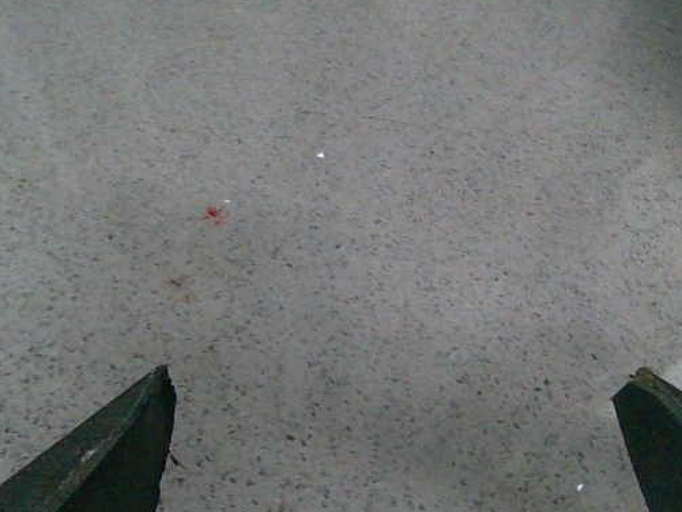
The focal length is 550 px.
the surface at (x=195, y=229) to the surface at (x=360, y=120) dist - 12.6 centimeters
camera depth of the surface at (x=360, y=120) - 33.9 centimeters
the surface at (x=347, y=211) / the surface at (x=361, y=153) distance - 4.8 centimeters
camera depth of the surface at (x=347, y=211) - 29.1 centimeters
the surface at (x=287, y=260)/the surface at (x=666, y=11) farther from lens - The surface at (x=666, y=11)
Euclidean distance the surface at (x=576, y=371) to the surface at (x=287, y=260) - 14.2 centimeters
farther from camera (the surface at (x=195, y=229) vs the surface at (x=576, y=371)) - The surface at (x=195, y=229)
